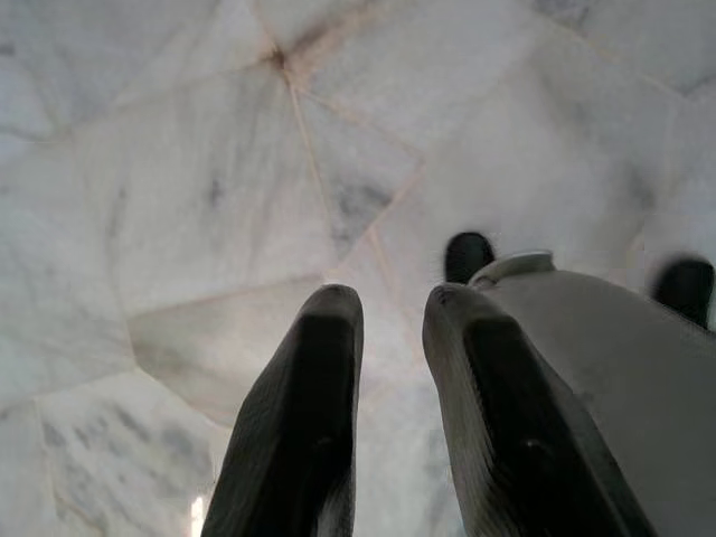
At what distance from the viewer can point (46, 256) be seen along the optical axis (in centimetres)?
79.5

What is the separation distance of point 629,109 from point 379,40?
0.35m

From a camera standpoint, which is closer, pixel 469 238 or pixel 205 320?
pixel 469 238

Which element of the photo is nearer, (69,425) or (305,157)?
(305,157)

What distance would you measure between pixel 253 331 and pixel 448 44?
0.51 metres

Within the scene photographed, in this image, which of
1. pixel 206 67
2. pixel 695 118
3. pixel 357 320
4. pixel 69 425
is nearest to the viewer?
pixel 357 320

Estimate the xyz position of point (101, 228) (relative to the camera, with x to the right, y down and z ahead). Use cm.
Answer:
(-43.7, -6.5, 76.0)

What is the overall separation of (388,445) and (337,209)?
36.8 centimetres

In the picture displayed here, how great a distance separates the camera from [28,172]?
792 mm

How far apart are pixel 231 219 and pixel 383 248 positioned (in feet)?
0.79

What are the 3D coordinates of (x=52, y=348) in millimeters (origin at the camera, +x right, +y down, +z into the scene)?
(-553, 145, 807)

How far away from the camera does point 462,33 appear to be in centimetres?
62.0

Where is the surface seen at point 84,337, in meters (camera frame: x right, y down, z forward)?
(-0.483, 0.122, 0.789)

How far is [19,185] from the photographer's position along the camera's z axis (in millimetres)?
798

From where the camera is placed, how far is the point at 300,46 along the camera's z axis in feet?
2.16

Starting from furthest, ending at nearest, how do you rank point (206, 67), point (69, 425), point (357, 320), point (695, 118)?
point (69, 425) > point (206, 67) > point (695, 118) > point (357, 320)

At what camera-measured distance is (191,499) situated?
0.77 m

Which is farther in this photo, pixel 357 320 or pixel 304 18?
pixel 304 18

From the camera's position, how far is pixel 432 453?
2.245ft

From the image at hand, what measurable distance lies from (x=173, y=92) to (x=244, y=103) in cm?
12.0

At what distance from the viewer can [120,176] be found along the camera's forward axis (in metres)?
0.74

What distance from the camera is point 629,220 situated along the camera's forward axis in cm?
60.8

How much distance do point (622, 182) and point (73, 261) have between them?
0.87 m
